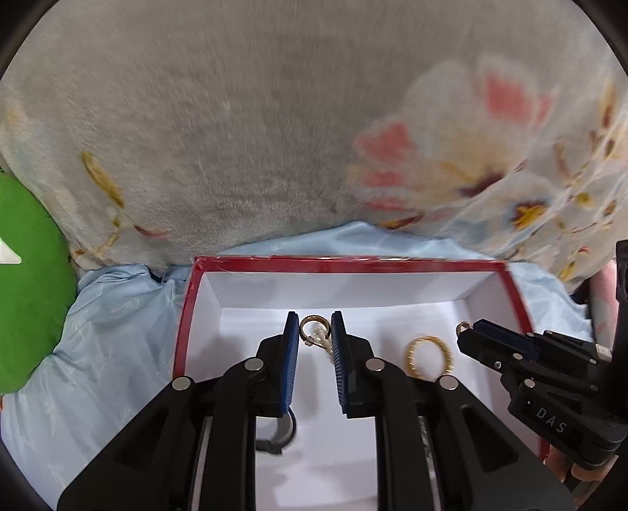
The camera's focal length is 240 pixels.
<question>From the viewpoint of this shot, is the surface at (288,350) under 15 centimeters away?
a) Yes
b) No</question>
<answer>a</answer>
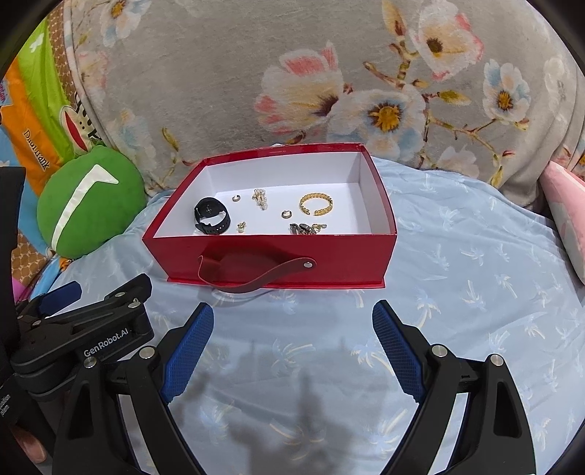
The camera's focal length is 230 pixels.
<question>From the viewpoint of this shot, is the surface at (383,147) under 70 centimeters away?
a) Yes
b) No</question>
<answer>a</answer>
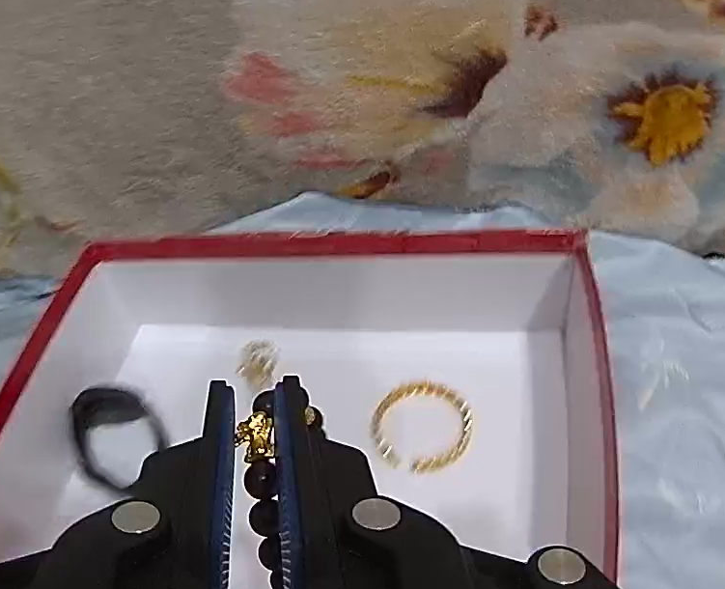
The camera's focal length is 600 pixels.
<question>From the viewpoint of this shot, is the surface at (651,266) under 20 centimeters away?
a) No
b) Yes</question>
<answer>a</answer>
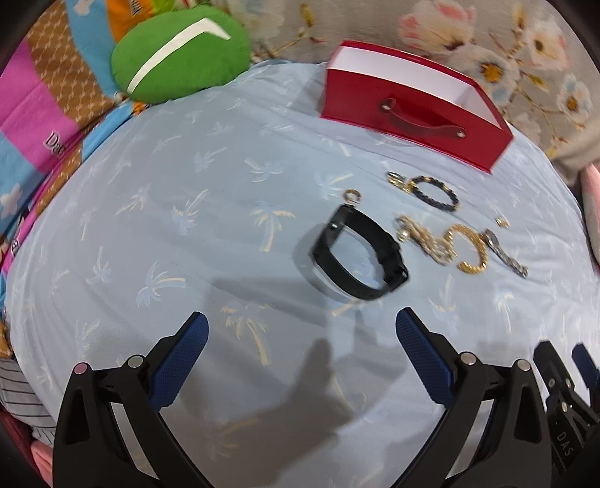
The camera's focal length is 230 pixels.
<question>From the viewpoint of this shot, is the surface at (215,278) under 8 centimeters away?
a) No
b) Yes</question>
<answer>a</answer>
